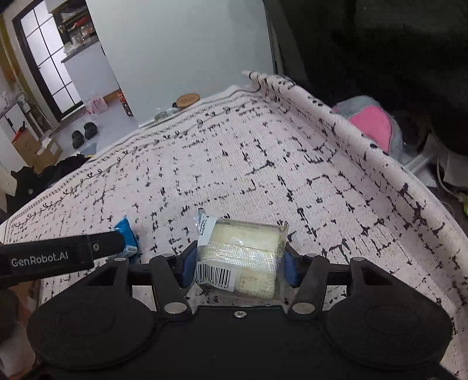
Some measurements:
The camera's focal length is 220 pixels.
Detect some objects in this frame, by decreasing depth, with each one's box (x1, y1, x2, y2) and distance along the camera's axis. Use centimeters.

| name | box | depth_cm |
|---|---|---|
| pink plastic bag | [84, 96, 107, 115] | 180.5 |
| brown wooden lid | [176, 93, 200, 109] | 112.8 |
| blue snack packet | [112, 215, 139, 258] | 18.7 |

